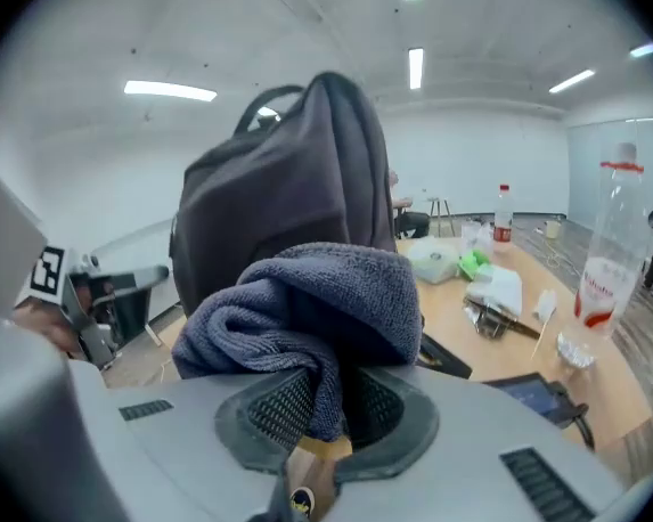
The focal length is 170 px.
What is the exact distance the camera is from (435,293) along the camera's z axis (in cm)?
37.1

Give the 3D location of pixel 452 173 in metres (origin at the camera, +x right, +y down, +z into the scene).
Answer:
(2.975, -2.097, 3.293)

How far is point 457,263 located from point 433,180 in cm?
434.5

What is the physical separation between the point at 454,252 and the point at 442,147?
4.497 metres

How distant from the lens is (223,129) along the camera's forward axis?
3.019 m

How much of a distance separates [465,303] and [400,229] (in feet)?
7.220

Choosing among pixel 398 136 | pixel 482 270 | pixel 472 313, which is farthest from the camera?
pixel 398 136

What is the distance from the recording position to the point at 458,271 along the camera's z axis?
1.322ft

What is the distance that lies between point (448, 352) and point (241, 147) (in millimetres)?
438

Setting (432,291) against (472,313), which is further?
(432,291)

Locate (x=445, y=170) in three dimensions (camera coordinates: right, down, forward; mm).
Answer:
(2791, -2179, 3348)

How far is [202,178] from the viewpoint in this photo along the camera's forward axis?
20.3 cm

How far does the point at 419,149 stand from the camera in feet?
11.221

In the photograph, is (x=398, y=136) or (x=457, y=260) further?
(x=398, y=136)

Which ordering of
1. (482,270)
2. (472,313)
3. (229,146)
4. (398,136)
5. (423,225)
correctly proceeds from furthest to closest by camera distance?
(398,136) → (423,225) → (482,270) → (472,313) → (229,146)

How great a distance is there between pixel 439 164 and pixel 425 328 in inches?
182.21

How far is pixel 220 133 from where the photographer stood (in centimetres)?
309.6

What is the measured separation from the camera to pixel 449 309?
0.312 m

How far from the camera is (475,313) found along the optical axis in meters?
0.266

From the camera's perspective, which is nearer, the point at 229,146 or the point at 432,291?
the point at 229,146

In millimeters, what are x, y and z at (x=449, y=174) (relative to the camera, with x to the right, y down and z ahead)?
(2905, -2076, 3342)

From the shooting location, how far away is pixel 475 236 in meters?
0.427

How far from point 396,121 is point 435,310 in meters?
4.862
